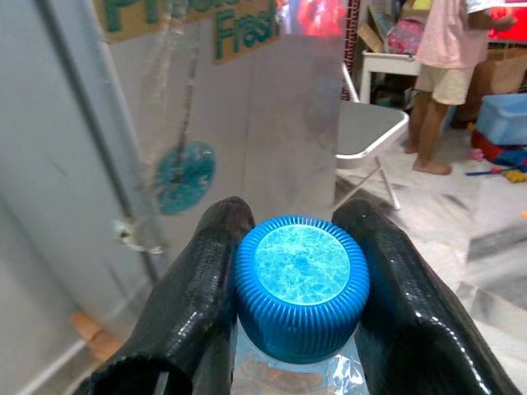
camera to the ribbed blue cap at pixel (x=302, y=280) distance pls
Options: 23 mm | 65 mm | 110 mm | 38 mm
65 mm
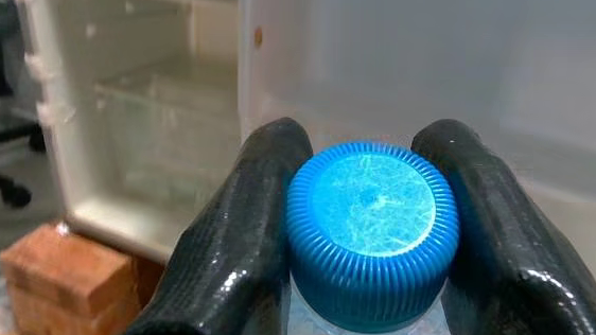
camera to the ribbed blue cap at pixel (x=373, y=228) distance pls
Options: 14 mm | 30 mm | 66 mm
66 mm
